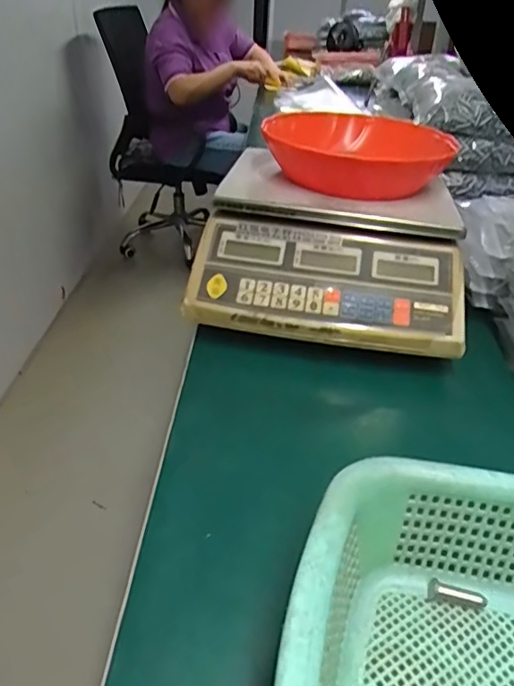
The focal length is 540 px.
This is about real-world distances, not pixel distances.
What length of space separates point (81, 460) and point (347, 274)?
1.174 m

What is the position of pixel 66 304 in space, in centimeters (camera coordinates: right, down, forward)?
(-75.9, -15.2, 213.6)

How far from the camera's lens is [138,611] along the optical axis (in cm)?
29.6

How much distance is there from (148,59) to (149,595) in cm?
172.5

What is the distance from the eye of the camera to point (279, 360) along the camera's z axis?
486 millimetres

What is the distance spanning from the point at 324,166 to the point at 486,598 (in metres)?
0.391

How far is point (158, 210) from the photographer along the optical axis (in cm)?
225.5

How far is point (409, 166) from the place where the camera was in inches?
20.18

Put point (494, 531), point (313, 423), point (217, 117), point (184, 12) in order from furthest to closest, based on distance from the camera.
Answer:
point (217, 117) > point (184, 12) > point (313, 423) > point (494, 531)

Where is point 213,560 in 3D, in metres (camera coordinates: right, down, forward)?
(-0.028, 0.139, 0.342)

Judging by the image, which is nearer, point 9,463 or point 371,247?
point 371,247

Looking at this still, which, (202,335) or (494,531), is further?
(202,335)

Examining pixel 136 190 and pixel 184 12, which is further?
pixel 136 190

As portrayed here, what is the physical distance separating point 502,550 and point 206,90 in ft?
5.635

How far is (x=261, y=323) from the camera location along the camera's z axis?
0.480 meters

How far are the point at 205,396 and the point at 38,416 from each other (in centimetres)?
116.6

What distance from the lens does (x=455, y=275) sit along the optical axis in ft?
1.618

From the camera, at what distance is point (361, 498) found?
0.270m

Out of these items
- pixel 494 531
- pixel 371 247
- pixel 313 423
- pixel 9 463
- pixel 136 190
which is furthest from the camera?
pixel 136 190

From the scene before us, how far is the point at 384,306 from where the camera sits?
1.593ft

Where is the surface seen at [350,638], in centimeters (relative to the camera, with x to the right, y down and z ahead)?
(4.8, 15.1, 27.5)

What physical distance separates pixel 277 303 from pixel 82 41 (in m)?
1.992

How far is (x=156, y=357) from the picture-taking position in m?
1.482
